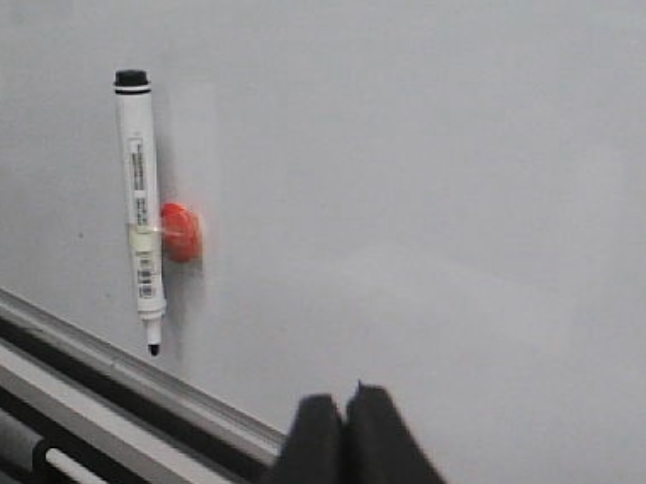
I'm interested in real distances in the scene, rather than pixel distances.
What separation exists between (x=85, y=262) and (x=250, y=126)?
0.164 m

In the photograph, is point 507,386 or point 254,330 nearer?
point 507,386

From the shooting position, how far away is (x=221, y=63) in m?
0.350

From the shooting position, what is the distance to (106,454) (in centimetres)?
51.7

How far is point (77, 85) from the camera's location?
1.385 feet

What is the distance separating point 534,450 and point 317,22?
0.577 feet

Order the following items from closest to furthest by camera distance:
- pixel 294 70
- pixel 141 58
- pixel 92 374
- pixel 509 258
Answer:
1. pixel 509 258
2. pixel 294 70
3. pixel 141 58
4. pixel 92 374

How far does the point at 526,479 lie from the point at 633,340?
0.241ft

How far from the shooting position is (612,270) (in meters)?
0.261

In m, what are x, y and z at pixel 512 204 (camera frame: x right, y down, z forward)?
(0.064, -0.013, 0.278)

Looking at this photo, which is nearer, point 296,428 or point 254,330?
point 296,428

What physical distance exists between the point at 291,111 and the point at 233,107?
33mm

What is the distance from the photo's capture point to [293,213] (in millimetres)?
346

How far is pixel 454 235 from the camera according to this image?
0.296m

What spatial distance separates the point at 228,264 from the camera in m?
0.383

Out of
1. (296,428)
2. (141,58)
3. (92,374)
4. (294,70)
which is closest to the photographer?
(296,428)

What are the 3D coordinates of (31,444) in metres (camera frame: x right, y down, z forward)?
(-0.195, 0.135, 0.571)

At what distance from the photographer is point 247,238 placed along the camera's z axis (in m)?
0.370

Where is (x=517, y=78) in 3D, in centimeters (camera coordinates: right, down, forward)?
(6.3, -5.3, 26.5)

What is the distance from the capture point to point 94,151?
42.9cm

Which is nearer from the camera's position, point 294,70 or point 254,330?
point 294,70

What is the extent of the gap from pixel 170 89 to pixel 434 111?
0.141 metres
